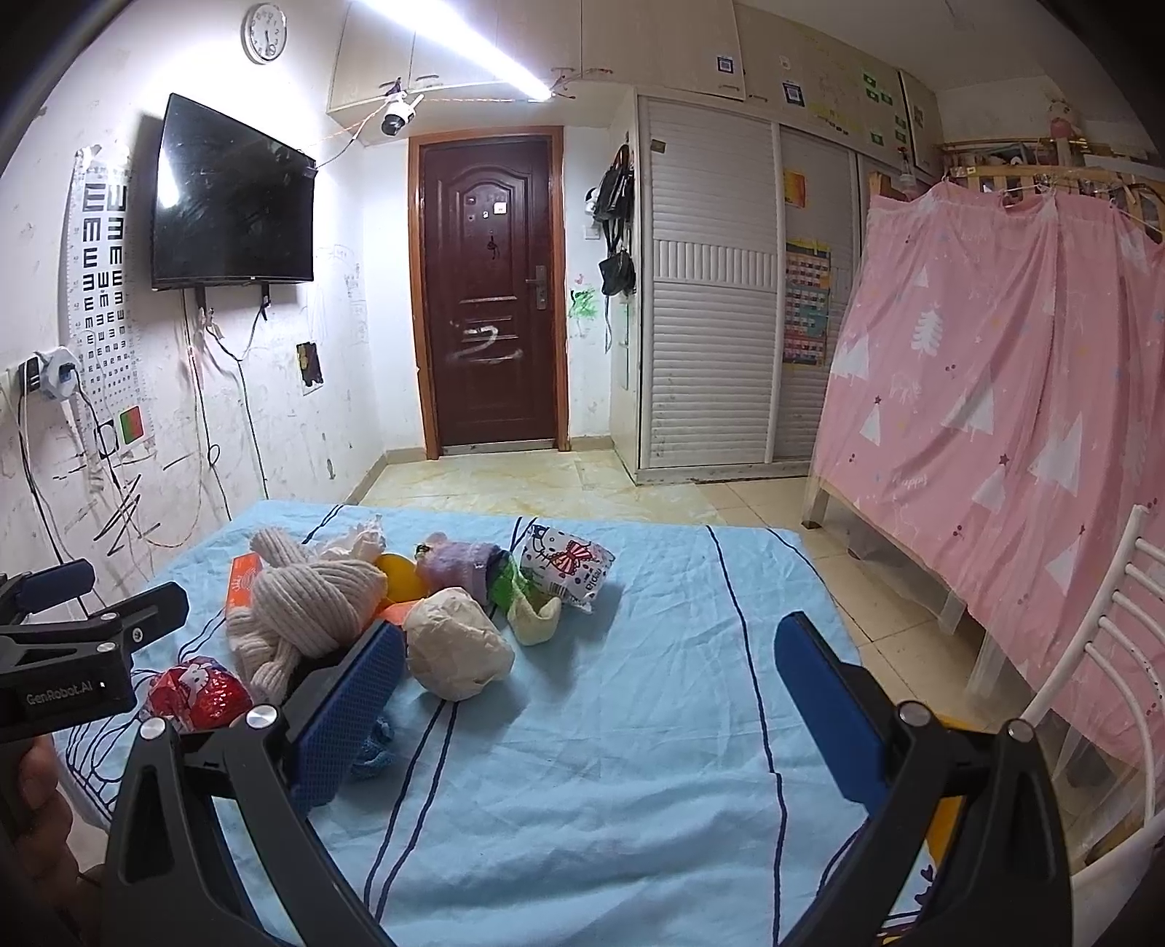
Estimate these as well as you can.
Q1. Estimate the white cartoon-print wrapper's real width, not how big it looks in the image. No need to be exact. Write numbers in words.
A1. Two inches

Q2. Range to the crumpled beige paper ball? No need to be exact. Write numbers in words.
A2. Eight inches

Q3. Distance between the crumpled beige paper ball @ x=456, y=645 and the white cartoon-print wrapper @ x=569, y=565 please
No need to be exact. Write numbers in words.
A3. Four inches

